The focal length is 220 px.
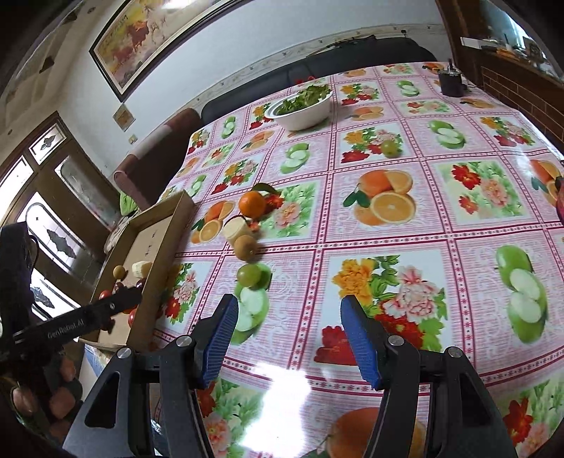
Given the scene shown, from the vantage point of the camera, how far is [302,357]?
14.3 cm

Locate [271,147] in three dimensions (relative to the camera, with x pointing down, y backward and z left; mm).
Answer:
(-187, -397, 31)

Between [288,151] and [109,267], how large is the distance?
1.419 feet

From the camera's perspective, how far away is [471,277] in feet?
0.395

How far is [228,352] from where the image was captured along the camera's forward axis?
6.71 inches

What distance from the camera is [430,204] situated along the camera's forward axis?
178mm

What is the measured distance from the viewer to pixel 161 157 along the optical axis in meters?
1.325

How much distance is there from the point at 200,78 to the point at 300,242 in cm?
202.3

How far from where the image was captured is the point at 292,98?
1.399ft

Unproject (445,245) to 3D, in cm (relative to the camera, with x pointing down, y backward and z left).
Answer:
(0.3, -14.8, -13.3)

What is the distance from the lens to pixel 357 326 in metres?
0.089

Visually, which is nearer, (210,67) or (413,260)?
(413,260)

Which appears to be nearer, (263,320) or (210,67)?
(263,320)

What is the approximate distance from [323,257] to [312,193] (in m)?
0.099

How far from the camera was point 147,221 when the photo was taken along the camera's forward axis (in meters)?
0.416

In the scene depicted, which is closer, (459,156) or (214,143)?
(459,156)

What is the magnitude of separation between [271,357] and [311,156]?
0.930 feet

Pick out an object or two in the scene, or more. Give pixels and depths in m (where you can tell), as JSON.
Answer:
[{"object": "dark cup", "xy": [451, 81]}, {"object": "green fruit", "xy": [248, 274], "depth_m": 0.200}]
